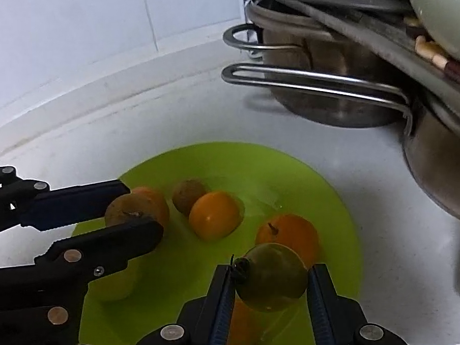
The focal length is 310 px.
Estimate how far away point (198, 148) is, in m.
0.275
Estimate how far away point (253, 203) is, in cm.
24.8
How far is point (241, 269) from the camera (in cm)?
11.6
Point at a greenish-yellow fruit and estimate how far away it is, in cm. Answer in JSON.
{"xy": [271, 282], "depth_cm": 11.1}
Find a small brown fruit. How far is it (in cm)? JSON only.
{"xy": [189, 195], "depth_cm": 22.9}
